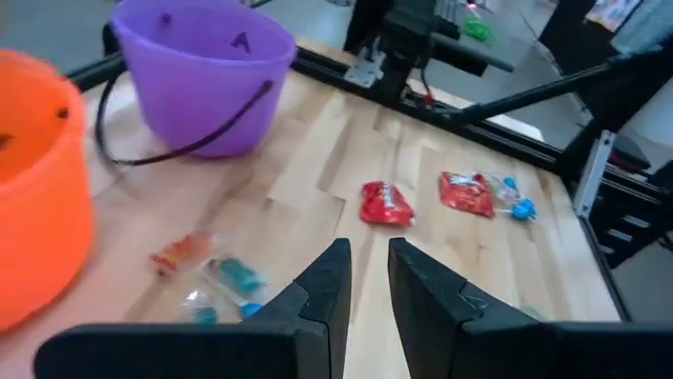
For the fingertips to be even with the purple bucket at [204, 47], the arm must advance 38 cm.
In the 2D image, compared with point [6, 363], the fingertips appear higher.
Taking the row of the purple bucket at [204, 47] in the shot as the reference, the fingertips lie below it.
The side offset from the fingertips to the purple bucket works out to 19 cm to the left.
